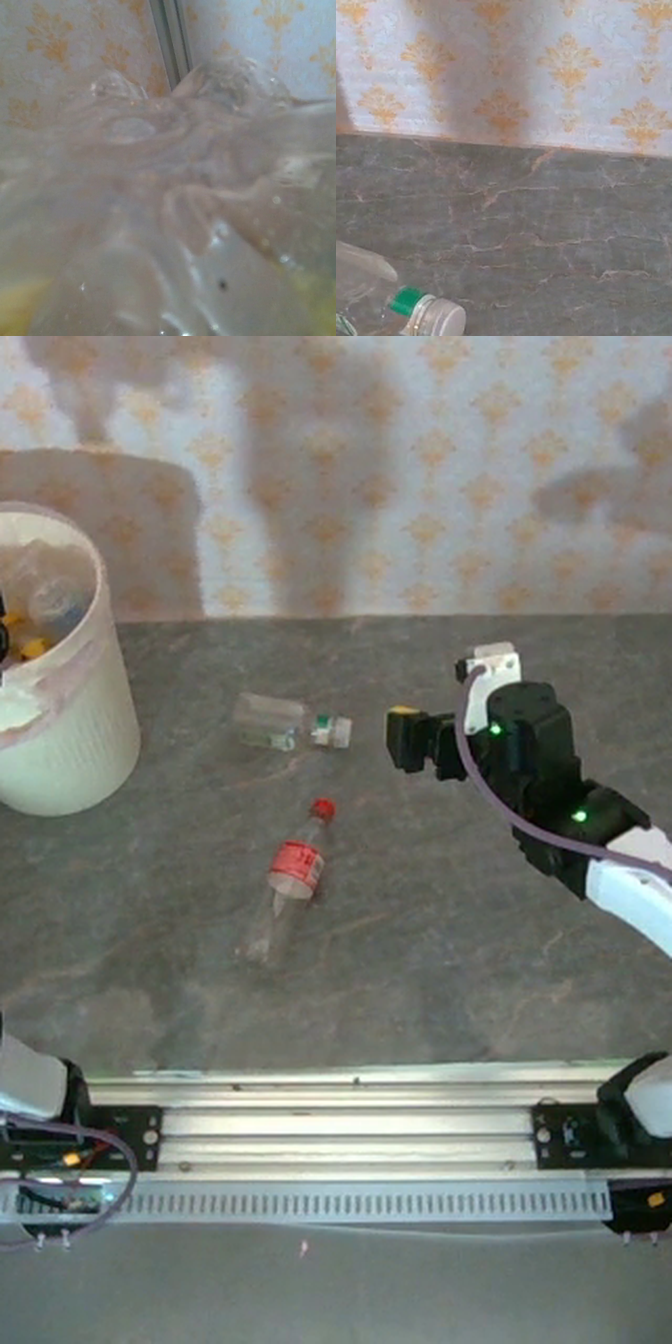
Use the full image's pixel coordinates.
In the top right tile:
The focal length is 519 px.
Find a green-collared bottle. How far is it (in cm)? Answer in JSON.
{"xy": [367, 290], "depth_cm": 38.5}
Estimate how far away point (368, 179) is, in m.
0.560
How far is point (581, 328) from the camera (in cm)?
39.9
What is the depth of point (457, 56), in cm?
51.2
